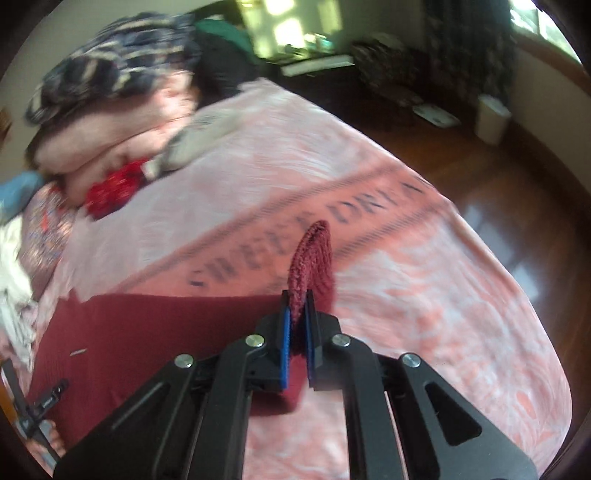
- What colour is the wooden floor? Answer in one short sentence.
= The wooden floor is brown.
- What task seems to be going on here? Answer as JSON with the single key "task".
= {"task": "folding a garment on a bed"}
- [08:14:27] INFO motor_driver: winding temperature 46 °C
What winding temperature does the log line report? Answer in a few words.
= 46 °C
- What distance is the bedspread at pixel 406,277 from the camera at? Measure in centimetres. Number only.
= 23
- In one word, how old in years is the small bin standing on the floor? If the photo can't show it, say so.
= Unknown
- Can you tell how far the surface at 411,154 is from the camera? Measure in centimetres. Number only.
= 125
